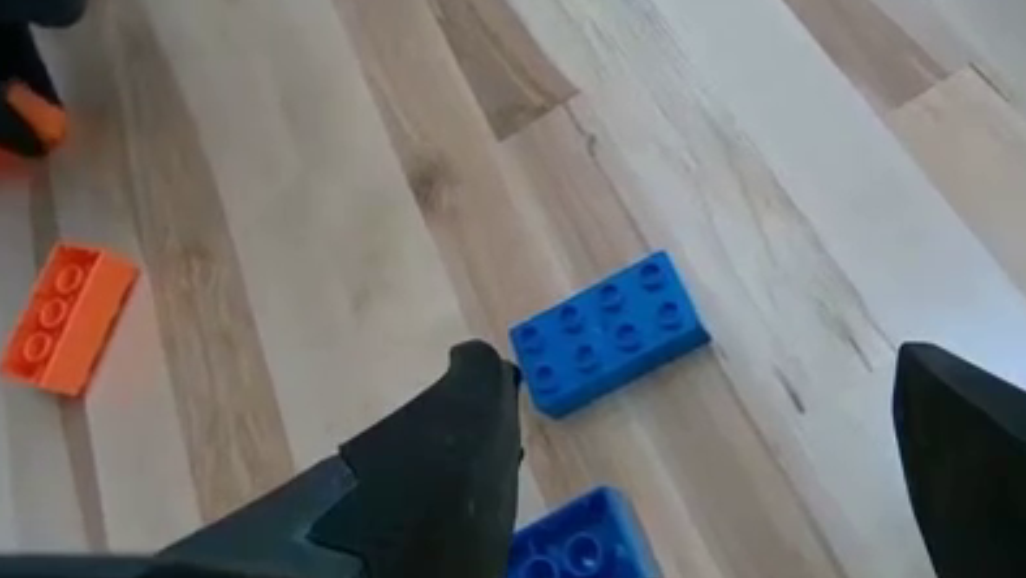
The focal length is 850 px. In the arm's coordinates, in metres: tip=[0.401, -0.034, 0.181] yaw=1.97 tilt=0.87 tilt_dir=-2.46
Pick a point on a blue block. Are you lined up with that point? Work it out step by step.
Blue block: pixel (579, 558)
Where the gripper would land if lowered straight down: (845, 550)
Error right in the image ≈ -0.082 m
Error up in the image ≈ 0.000 m
Image right, in the arm's axes = (cos(yaw), sin(yaw)) = (cos(1.97), sin(1.97)) = (-0.389, 0.921)
Image up, in the arm's axes = (-sin(yaw), cos(yaw)) = (-0.921, -0.389)
Move = error right · image right + error up · image up = -0.082 · (-0.389, 0.921) + 0.000 · (-0.921, -0.389) = (0.032, -0.076) m
New position = tip + move = (0.401, -0.034) + (0.032, -0.076) = (0.433, -0.110) m
Distance to move = √(0.032² + (-0.076)²) = 0.082 m
Lined up (within 0.02 m)? 0.082 ≥ 0.02, so no
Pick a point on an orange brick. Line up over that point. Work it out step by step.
Orange brick: pixel (87, 277)
Where the gripper would land if lowered straight down: (845, 550)
Error right in the image ≈ -0.318 m
Error up in the image ≈ 0.124 m
Image right, in the arm's axes = (cos(yaw), sin(yaw)) = (cos(1.97), sin(1.97)) = (-0.389, 0.921)
Image up, in the arm's axes = (-sin(yaw), cos(yaw)) = (-0.921, -0.389)
Move = error right · image right + error up · image up = -0.318 · (-0.389, 0.921) + 0.124 · (-0.921, -0.389) = (0.009, -0.341) m
New position = tip + move = (0.401, -0.034) + (0.009, -0.341) = (0.410, -0.375) m
Distance to move = √(0.009² + (-0.341)²) = 0.341 m
Lined up before the move (within 0.02 m)? 0.341 ≥ 0.02, so no
